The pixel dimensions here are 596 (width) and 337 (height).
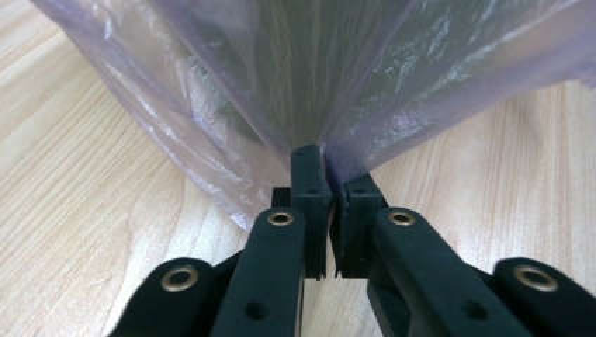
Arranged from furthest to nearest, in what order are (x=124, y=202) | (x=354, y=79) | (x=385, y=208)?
1. (x=124, y=202)
2. (x=354, y=79)
3. (x=385, y=208)

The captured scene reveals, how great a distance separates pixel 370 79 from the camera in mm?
119

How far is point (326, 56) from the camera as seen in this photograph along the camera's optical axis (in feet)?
0.411

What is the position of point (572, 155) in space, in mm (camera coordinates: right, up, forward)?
(129, 6, 141)

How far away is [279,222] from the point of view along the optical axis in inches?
2.92

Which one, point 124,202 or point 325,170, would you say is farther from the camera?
point 124,202

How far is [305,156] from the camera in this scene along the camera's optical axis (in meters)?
0.099

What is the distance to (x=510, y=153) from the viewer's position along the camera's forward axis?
0.471 feet

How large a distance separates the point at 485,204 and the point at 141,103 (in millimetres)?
173

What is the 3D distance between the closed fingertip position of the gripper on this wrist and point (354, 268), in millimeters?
36

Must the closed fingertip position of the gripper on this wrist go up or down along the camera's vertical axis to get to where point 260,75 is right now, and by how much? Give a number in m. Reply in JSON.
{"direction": "up", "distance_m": 0.047}

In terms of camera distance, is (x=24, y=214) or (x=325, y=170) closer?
(x=325, y=170)

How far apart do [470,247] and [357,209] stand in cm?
7.0

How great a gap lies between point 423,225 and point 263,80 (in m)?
0.091

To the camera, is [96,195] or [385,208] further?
[96,195]

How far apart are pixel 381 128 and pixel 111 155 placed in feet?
0.441

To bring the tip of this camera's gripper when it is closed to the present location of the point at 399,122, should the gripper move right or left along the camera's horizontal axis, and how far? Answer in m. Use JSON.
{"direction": "right", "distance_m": 0.029}

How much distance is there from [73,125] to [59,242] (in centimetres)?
7.2

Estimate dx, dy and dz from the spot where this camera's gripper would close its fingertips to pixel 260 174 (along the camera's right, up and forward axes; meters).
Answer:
(-0.026, 0.004, 0.014)

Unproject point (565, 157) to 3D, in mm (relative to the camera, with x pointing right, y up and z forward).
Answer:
(125, 5, 141)

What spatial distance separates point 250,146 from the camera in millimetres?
131

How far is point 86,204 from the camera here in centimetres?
14.1

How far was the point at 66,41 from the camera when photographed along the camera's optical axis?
0.216 meters

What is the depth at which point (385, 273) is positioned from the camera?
0.231 ft

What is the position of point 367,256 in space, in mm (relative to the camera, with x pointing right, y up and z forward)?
(19, -23, 80)

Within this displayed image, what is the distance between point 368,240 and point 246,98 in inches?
3.24

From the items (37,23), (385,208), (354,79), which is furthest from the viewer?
(37,23)
